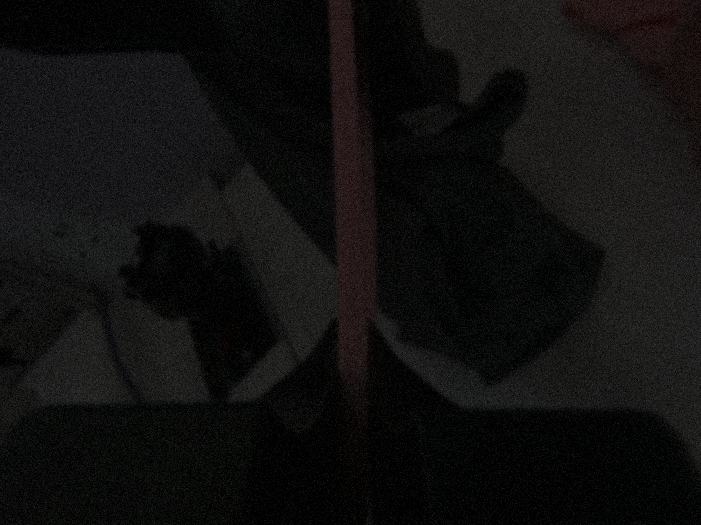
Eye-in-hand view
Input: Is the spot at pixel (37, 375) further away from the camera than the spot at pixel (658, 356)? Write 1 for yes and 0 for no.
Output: 1
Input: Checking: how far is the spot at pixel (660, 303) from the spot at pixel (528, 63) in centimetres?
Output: 29 cm
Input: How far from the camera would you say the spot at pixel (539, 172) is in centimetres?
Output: Depth: 40 cm.
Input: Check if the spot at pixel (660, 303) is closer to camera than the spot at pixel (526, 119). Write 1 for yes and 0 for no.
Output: 1
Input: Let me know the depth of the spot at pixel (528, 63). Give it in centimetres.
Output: Approximately 46 cm.
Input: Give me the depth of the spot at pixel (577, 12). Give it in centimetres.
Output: Estimated at 42 cm.
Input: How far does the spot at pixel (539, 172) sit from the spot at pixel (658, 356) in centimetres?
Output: Around 18 cm.
